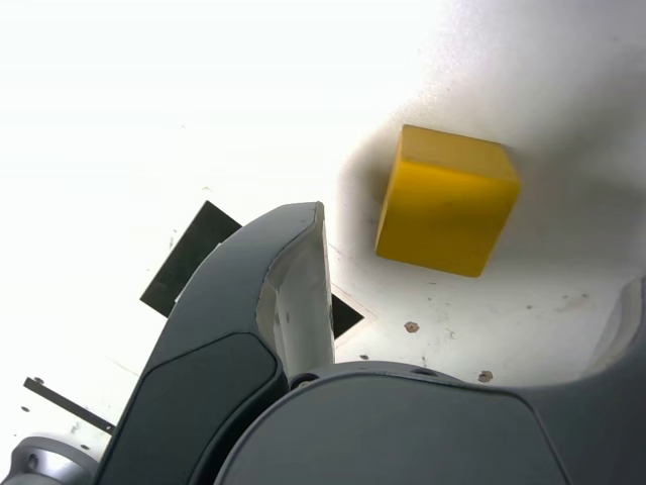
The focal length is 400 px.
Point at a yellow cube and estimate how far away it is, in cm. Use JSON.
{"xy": [454, 186], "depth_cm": 13.0}
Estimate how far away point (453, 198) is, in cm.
13.2
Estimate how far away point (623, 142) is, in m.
0.15
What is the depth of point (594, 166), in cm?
15.5
